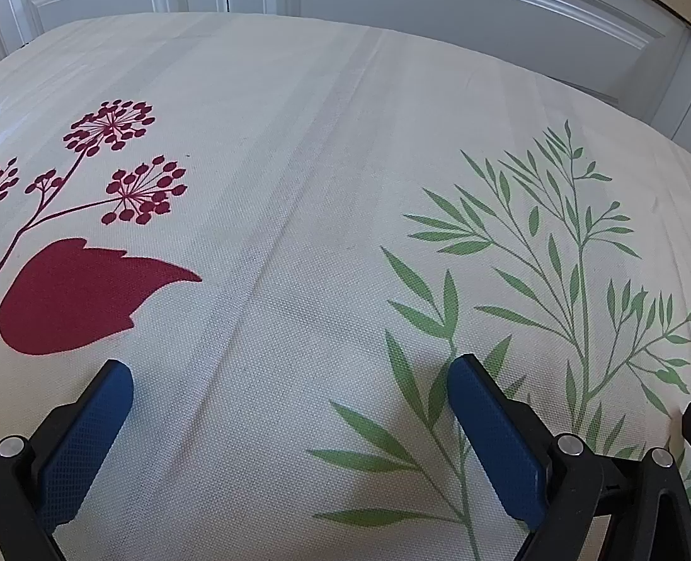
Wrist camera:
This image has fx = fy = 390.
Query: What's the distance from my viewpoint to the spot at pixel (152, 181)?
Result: Approximately 0.148 m.
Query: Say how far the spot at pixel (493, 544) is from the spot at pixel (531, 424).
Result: Approximately 0.044 m.
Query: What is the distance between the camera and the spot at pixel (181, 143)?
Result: Approximately 0.164 m.
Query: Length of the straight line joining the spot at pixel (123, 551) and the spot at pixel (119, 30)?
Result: Approximately 0.382 m.
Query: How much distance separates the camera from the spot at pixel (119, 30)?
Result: Approximately 0.252 m.
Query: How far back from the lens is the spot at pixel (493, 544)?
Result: Approximately 0.088 m.
